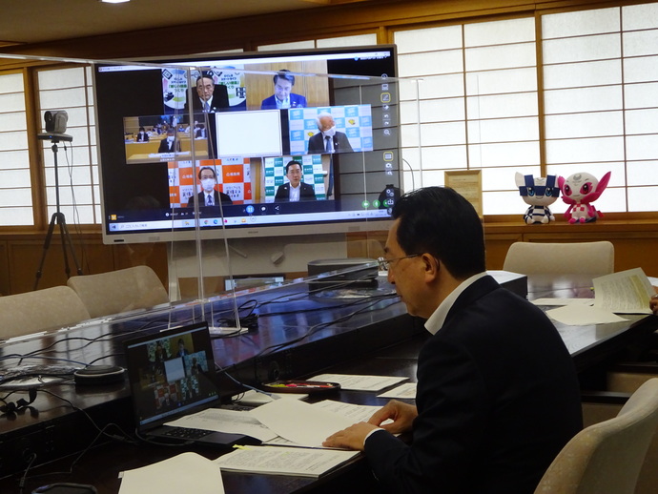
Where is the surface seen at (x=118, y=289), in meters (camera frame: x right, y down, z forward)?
(-0.62, 0.13, 2.38)

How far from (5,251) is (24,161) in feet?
0.78

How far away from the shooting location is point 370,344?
8.67 feet

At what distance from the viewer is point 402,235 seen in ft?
5.36

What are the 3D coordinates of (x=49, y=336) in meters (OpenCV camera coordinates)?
(-0.77, 0.25, 2.23)

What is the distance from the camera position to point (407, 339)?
9.37 ft

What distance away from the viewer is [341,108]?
3256 mm

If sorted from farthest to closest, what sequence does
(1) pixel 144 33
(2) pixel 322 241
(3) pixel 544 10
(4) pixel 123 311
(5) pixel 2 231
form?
(1) pixel 144 33
(3) pixel 544 10
(2) pixel 322 241
(4) pixel 123 311
(5) pixel 2 231

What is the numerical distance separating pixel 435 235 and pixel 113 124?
3.93 feet

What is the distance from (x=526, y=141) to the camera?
564cm

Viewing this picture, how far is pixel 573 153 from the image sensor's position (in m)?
5.53

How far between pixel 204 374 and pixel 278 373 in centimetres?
34

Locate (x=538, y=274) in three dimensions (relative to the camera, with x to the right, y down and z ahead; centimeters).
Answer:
(111, 14, 429)

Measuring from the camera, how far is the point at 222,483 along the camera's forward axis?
145 centimetres

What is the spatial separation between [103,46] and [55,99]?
4757 millimetres

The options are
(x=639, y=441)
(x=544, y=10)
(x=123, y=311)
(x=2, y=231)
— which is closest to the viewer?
(x=639, y=441)

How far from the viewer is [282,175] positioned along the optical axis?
3.04 meters

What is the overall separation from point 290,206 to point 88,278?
1023 mm

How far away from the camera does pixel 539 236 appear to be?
5.32m

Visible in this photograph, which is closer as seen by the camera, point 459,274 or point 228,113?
point 459,274

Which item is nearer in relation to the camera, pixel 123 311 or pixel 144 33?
pixel 123 311

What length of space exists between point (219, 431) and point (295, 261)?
1.51 m

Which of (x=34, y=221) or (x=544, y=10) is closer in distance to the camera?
(x=34, y=221)
